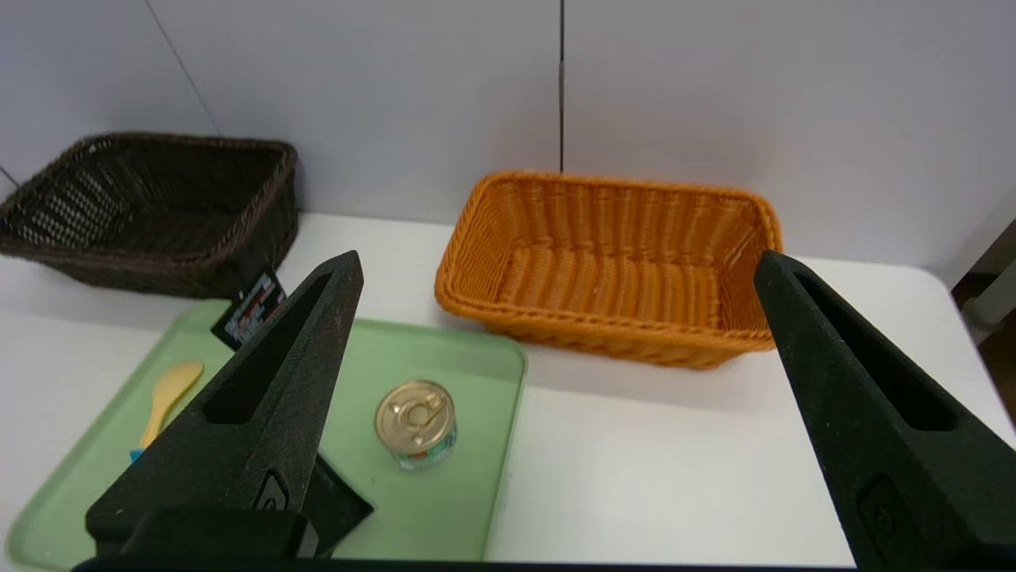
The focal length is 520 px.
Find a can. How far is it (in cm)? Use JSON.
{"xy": [414, 418], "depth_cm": 41.9}
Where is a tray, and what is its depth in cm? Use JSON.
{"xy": [429, 523], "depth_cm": 39.6}
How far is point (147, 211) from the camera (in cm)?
67.5
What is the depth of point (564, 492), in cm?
40.6
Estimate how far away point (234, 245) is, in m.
0.486
